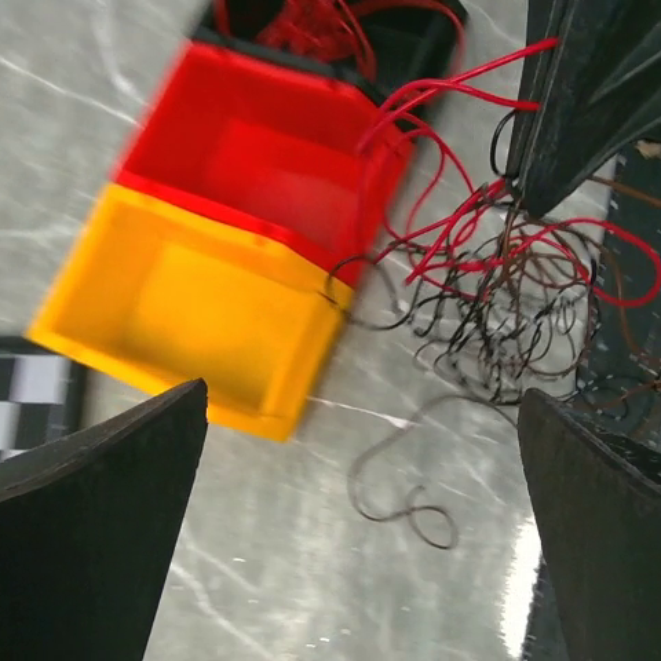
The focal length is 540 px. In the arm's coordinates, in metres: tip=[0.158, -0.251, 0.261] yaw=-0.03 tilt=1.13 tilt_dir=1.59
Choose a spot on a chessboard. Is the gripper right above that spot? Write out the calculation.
Chessboard: at (13, 393)
Where the gripper would land: (411, 444)
Error right in the image: about -0.304 m
Error up in the image: about 0.034 m
Image right, in the arm's axes = (cos(yaw), sin(yaw)) = (cos(-0.03), sin(-0.03)) = (1.000, -0.030)
Image up, in the arm's axes = (-sin(yaw), cos(yaw)) = (0.030, 1.000)
Move = error right * image right + error up * image up = -0.304 * (1.000, -0.030) + 0.034 * (0.030, 1.000) = (-0.303, 0.043) m
Target = tip + move = (0.158, -0.251) + (-0.303, 0.043) = (-0.145, -0.208) m
Length of the move = sqrt((-0.303)^2 + 0.043^2) = 0.306 m
Lined up (within 0.02 m)? 0.306 >= 0.02, so no
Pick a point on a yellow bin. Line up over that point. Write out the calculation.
Yellow bin: at (168, 296)
Where the gripper would land: (411, 444)
Error right in the image: about -0.196 m
Error up in the image: about 0.114 m
Image right, in the arm's axes = (cos(yaw), sin(yaw)) = (cos(-0.03), sin(-0.03)) = (1.000, -0.030)
Image up, in the arm's axes = (-sin(yaw), cos(yaw)) = (0.030, 1.000)
Move = error right * image right + error up * image up = -0.196 * (1.000, -0.030) + 0.114 * (0.030, 1.000) = (-0.193, 0.120) m
Target = tip + move = (0.158, -0.251) + (-0.193, 0.120) = (-0.035, -0.131) m
Length of the move = sqrt((-0.193)^2 + 0.120^2) = 0.227 m
Lined up before the move (within 0.02 m)? 0.227 >= 0.02, so no
